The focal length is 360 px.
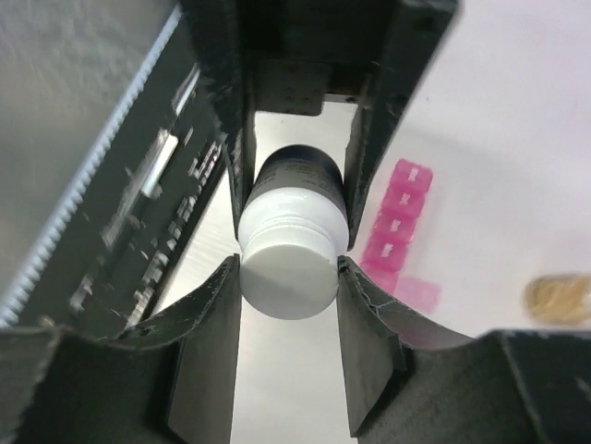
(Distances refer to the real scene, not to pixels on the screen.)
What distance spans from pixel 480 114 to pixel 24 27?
533 millimetres

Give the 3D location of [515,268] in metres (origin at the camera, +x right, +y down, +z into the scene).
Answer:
(0.231, 0.048, 0.375)

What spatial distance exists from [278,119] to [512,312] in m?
0.319

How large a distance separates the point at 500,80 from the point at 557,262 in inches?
8.49

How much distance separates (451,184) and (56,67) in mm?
458

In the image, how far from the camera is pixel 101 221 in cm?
36.8

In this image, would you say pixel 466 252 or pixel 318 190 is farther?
pixel 466 252

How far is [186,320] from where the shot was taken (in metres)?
0.083

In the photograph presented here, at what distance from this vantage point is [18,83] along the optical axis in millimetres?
396

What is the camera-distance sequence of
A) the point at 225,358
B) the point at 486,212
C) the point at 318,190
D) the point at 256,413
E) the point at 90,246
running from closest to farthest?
1. the point at 225,358
2. the point at 318,190
3. the point at 256,413
4. the point at 90,246
5. the point at 486,212

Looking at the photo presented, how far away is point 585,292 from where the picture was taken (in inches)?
11.91

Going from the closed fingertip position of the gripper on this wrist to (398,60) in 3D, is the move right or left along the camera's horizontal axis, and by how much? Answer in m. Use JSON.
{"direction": "right", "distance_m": 0.041}

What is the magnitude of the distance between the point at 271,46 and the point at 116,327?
30.9 centimetres

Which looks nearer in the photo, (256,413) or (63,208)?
(256,413)

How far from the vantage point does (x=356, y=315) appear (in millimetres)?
98

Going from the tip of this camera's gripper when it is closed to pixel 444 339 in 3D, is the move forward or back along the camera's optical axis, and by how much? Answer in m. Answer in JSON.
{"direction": "back", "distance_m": 0.083}

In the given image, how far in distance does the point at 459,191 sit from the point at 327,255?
31.2 cm

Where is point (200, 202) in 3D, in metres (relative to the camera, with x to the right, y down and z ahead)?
(-0.100, -0.022, 0.379)

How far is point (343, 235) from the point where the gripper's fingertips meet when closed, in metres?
0.025

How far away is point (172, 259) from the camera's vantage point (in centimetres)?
36.6

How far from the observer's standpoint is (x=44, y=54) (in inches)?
15.94

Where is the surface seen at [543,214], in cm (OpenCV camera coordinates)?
(27.0, -1.0, 38.8)

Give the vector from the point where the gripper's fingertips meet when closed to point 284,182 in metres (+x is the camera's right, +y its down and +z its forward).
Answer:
(-0.003, -0.034, 0.004)

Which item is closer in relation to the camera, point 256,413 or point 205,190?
point 256,413

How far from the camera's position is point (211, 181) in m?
0.384

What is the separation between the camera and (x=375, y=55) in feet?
0.511

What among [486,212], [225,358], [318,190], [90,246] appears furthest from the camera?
[486,212]
